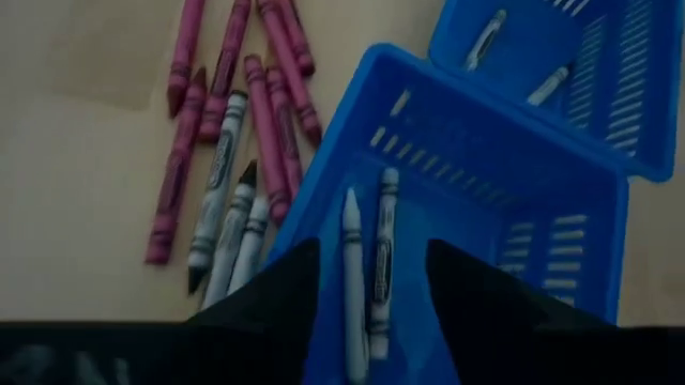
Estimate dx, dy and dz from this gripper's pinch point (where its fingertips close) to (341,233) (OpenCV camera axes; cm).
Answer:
(-1.1, -0.2, 4.7)

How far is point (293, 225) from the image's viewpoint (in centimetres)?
10.0

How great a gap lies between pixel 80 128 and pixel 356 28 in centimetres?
14.4

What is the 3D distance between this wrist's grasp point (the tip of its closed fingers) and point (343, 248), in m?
0.046

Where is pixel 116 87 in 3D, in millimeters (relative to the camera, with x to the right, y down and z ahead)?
(-103, -49, 155)

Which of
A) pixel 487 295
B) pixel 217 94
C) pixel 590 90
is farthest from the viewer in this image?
pixel 590 90

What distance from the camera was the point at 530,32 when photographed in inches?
8.67

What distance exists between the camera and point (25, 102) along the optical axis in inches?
5.70

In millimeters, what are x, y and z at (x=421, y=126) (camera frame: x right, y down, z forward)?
(33, -29, 148)

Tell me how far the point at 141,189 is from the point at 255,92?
0.066 metres

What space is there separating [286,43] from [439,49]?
0.264ft

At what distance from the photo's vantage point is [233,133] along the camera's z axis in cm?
15.5

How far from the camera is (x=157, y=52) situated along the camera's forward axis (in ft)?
0.538

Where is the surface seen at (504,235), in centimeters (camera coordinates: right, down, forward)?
(8.0, 2.0, 17.2)

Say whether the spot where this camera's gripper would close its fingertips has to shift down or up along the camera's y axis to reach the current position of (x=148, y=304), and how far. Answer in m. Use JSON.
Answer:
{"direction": "down", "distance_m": 0.024}

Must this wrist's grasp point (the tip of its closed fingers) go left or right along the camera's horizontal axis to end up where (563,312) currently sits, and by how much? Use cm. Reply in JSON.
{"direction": "right", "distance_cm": 2.9}

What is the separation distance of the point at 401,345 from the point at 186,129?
0.436ft

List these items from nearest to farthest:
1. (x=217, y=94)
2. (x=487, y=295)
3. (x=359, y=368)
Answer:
(x=487, y=295)
(x=359, y=368)
(x=217, y=94)

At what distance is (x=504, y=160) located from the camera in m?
0.148

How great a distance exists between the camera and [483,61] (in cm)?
20.3

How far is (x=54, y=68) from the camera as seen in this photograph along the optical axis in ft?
0.496

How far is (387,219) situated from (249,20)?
0.125 m

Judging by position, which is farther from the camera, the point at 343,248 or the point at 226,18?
the point at 226,18

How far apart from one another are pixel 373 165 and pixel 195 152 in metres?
0.082

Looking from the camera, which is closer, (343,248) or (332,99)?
(343,248)

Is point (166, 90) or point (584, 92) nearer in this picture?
point (166, 90)

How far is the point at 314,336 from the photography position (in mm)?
143
